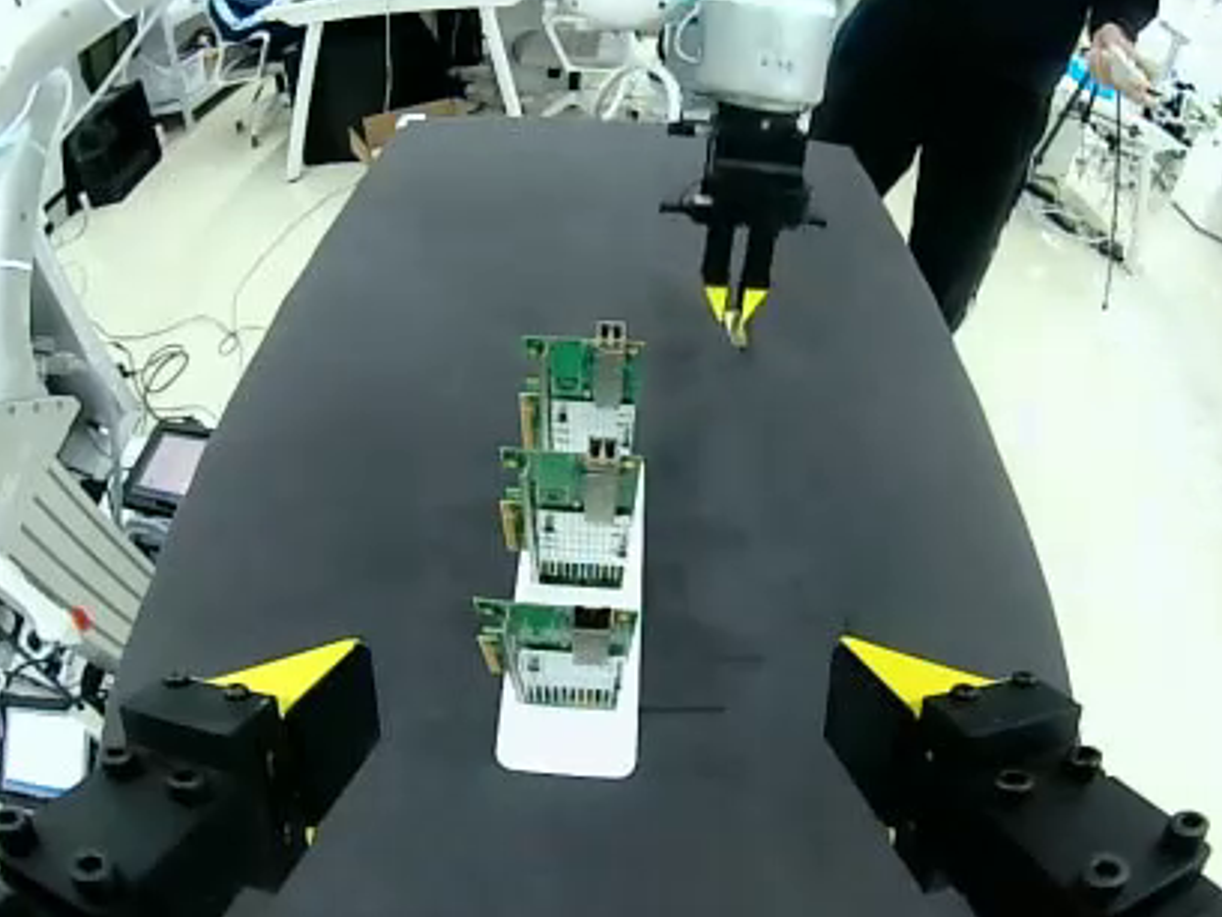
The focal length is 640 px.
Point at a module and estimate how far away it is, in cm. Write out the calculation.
Location: (561, 651)
Opposite edges: (479, 650), (623, 661)
Size in the image = √((623 - 479)² + (661 - 650)²) = 144 px
Real size ≈ 6.7 cm
Distance = focal length · real size / size in the image = 640 · 6.7 / 144 = 29.8 cm
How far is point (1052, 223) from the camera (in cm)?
242.3
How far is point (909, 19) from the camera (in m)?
0.805
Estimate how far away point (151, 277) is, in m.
1.821
